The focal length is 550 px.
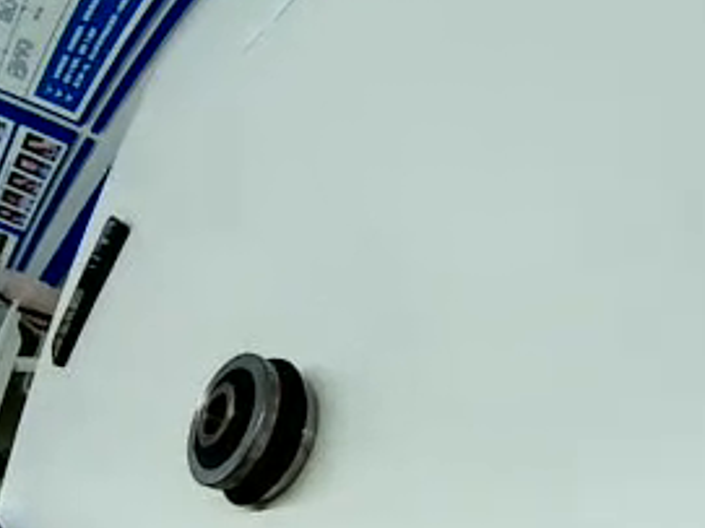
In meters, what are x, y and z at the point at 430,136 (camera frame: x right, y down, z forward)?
(0.027, -0.043, 0.179)

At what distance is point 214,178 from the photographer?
0.345m

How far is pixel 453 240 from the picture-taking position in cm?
14.6

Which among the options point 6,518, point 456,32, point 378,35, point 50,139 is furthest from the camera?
point 50,139

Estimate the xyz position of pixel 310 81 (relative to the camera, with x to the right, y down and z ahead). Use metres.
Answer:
(-0.018, -0.101, 0.292)

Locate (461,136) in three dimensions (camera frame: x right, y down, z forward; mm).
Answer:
(34, -40, 165)

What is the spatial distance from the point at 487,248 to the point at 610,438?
5.9 centimetres

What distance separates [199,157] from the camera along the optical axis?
0.404m

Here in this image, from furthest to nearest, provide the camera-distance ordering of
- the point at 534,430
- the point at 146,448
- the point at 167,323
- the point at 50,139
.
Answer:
the point at 50,139 > the point at 167,323 > the point at 146,448 > the point at 534,430

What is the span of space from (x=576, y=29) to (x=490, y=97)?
0.037 metres

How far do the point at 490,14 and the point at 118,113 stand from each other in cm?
280.0

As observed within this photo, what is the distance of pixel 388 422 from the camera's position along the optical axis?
13.1 cm

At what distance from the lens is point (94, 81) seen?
2.425 m

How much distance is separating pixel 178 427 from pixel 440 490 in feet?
0.478

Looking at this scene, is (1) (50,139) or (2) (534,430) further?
(1) (50,139)

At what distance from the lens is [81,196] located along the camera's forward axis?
10.003 feet

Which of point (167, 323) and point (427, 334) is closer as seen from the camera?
point (427, 334)

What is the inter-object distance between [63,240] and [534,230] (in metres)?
3.768

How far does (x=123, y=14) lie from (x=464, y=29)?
2438 mm

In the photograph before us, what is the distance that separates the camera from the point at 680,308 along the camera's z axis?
0.090 meters

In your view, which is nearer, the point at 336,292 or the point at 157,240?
the point at 336,292

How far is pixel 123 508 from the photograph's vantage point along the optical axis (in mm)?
223

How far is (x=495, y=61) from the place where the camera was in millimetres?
170
